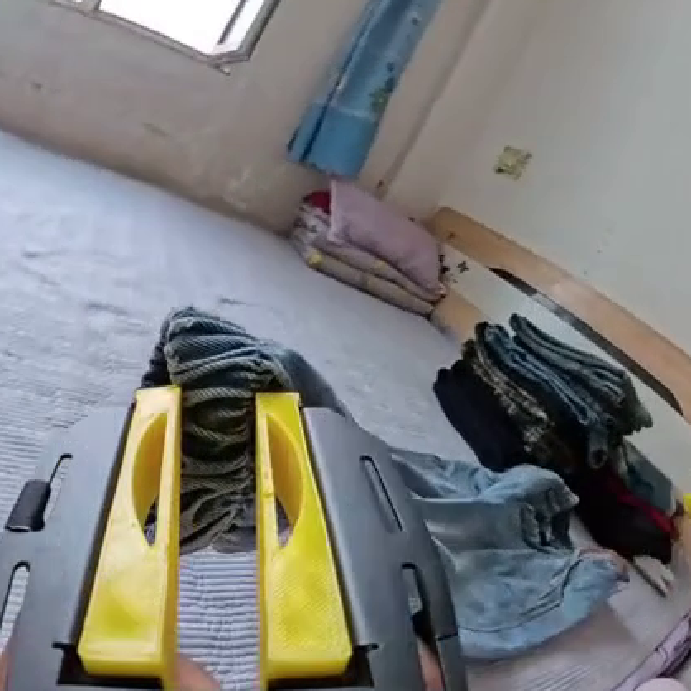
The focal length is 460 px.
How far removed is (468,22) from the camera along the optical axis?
8.133 feet

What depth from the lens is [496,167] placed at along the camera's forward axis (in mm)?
2680

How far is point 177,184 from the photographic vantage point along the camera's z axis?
7.585 ft

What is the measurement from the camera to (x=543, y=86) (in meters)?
2.52

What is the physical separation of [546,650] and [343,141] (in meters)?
2.40

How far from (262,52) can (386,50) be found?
0.67 meters

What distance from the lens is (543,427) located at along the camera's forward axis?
1307mm

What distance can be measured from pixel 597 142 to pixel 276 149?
172.4 cm

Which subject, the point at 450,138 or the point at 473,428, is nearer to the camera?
the point at 473,428

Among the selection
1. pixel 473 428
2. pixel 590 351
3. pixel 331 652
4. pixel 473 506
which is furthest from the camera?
pixel 590 351

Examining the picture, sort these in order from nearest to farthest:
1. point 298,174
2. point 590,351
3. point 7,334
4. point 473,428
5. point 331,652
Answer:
point 331,652, point 7,334, point 473,428, point 590,351, point 298,174

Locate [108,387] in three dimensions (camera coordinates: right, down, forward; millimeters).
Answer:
(-382, 66, 687)

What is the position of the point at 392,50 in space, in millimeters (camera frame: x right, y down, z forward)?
(331, -1592, 2305)

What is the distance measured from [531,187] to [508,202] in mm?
160

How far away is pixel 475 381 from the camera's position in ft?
4.87

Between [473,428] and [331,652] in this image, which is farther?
[473,428]

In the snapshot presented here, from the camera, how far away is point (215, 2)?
2.01 m

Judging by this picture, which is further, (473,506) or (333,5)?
(333,5)

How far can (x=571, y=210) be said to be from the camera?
227.0 centimetres

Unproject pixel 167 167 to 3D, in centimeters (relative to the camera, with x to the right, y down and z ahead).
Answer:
(-89.9, -96.3, 225.5)

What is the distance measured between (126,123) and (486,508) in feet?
7.63

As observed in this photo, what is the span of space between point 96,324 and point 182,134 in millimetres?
1786

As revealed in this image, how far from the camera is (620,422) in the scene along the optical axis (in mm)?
1248
